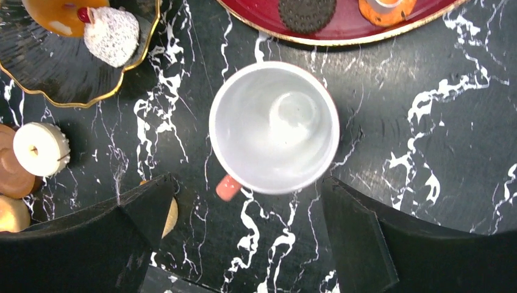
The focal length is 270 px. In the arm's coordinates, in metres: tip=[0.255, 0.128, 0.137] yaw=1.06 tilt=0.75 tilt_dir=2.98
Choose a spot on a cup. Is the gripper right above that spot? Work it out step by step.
Cup: pixel (274, 126)
Going straight down, the gripper lands at: (269, 161)
Offset right in the image ≈ -0.012 m
Offset up in the image ≈ 0.021 m
Image right, in the arm's axes = (cos(yaw), sin(yaw)) = (cos(1.06), sin(1.06)) = (0.489, 0.872)
Image up, in the arm's axes = (-sin(yaw), cos(yaw)) = (-0.872, 0.489)
Move = offset right · image right + offset up · image up = -0.012 · (0.489, 0.872) + 0.021 · (-0.872, 0.489) = (-0.024, 0.000) m
Goal = tip + move = (0.255, 0.128) + (-0.024, 0.000) = (0.231, 0.128) m
Length of the move = √((-0.024)² + 0.000²) = 0.024 m
Lined up (within 0.02 m)? 0.024 ≥ 0.02, so no
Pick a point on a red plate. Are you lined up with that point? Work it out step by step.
Red plate: pixel (349, 30)
Going straight down, the gripper lands at: (269, 161)
Offset right in the image ≈ 0.053 m
Offset up in the image ≈ 0.105 m
Image right, in the arm's axes = (cos(yaw), sin(yaw)) = (cos(1.06), sin(1.06)) = (0.489, 0.872)
Image up, in the arm's axes = (-sin(yaw), cos(yaw)) = (-0.872, 0.489)
Move = offset right · image right + offset up · image up = 0.053 · (0.489, 0.872) + 0.105 · (-0.872, 0.489) = (-0.066, 0.098) m
Goal = tip + move = (0.255, 0.128) + (-0.066, 0.098) = (0.189, 0.226) m
Length of the move = √((-0.066)² + 0.098²) = 0.118 m
Lined up (within 0.02 m)? 0.118 ≥ 0.02, so no
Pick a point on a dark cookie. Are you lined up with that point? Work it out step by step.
Dark cookie: pixel (306, 14)
Going straight down, the gripper lands at: (269, 161)
Offset right in the image ≈ 0.017 m
Offset up in the image ≈ 0.119 m
Image right, in the arm's axes = (cos(yaw), sin(yaw)) = (cos(1.06), sin(1.06)) = (0.489, 0.872)
Image up, in the arm's axes = (-sin(yaw), cos(yaw)) = (-0.872, 0.489)
Move = offset right · image right + offset up · image up = 0.017 · (0.489, 0.872) + 0.119 · (-0.872, 0.489) = (-0.095, 0.073) m
Goal = tip + move = (0.255, 0.128) + (-0.095, 0.073) = (0.160, 0.201) m
Length of the move = √((-0.095)² + 0.073²) = 0.120 m
Lined up (within 0.02 m)? 0.120 ≥ 0.02, so no
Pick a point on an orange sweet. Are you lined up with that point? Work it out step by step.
Orange sweet: pixel (52, 12)
Going straight down, the gripper lands at: (269, 161)
Offset right in the image ≈ -0.213 m
Offset up in the image ≈ 0.127 m
Image right, in the arm's axes = (cos(yaw), sin(yaw)) = (cos(1.06), sin(1.06)) = (0.489, 0.872)
Image up, in the arm's axes = (-sin(yaw), cos(yaw)) = (-0.872, 0.489)
Move = offset right · image right + offset up · image up = -0.213 · (0.489, 0.872) + 0.127 · (-0.872, 0.489) = (-0.215, -0.124) m
Goal = tip + move = (0.255, 0.128) + (-0.215, -0.124) = (0.040, 0.004) m
Length of the move = √((-0.215)² + (-0.124)²) = 0.248 m
Lined up (within 0.02 m)? 0.248 ≥ 0.02, so no
